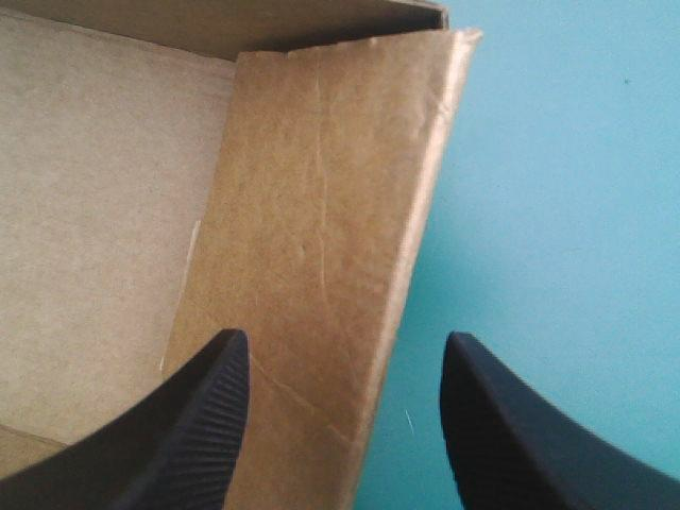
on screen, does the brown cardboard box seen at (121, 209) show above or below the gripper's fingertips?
above
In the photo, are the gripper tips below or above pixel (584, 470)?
above
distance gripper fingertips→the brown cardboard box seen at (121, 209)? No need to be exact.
approx 14 cm
